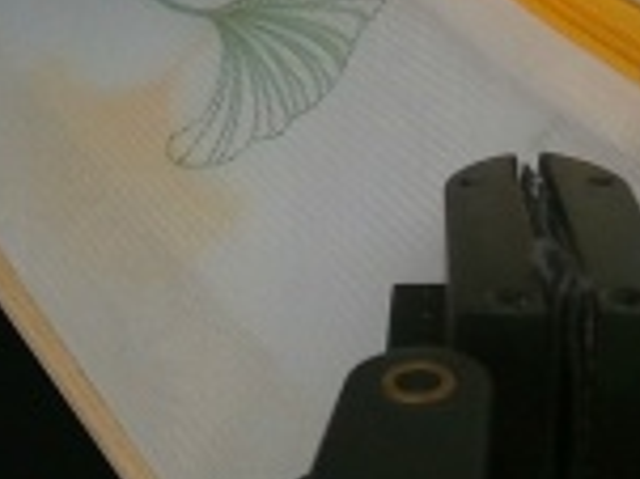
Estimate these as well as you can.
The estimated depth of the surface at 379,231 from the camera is 13.7 cm.
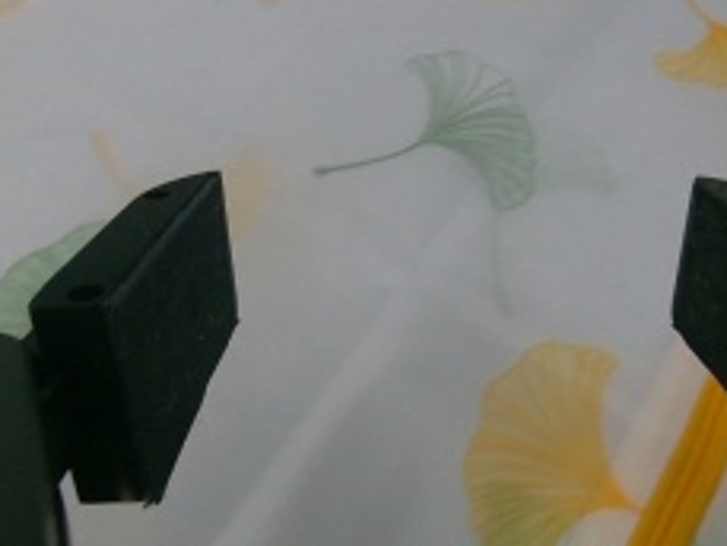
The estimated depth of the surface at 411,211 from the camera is 17.7 cm.
